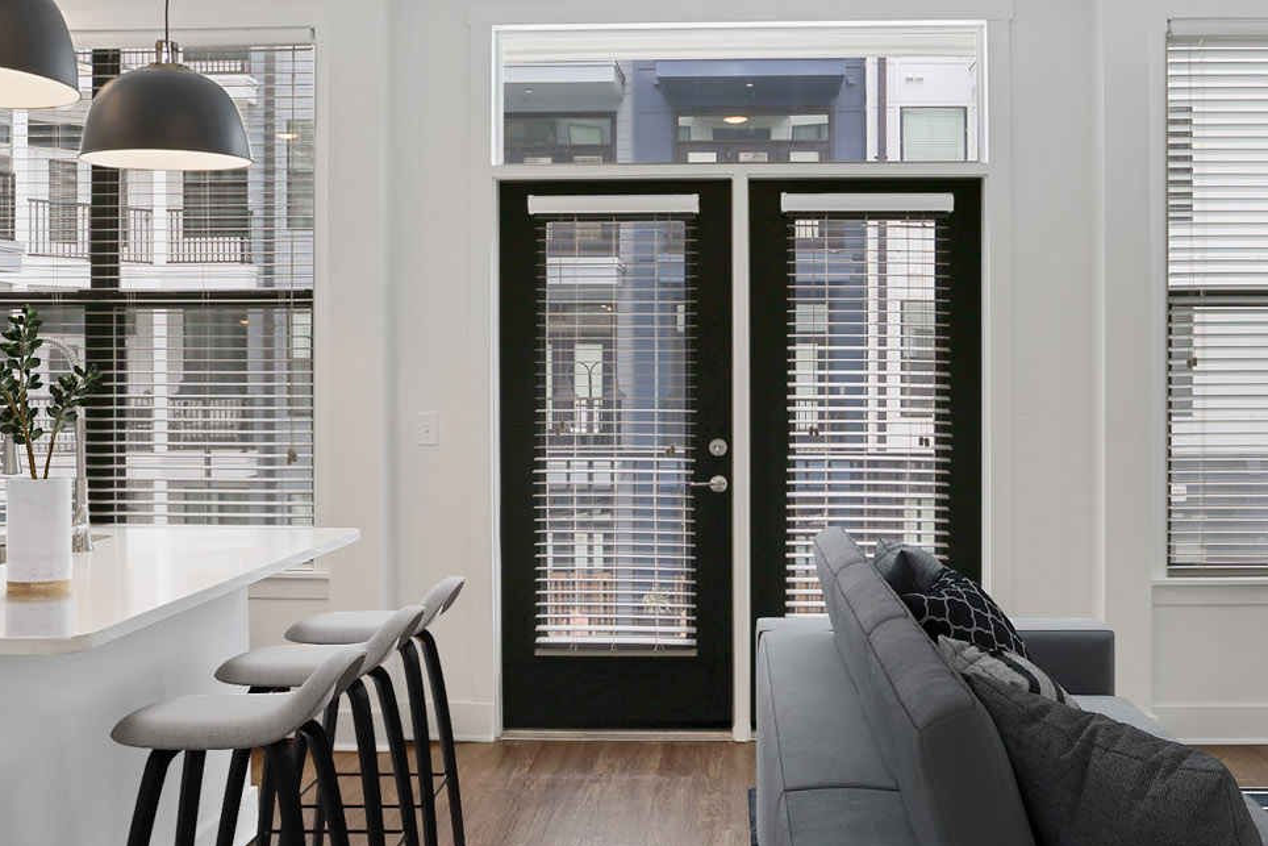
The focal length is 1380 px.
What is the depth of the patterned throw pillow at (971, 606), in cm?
294.9
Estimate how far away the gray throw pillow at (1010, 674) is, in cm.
227.3
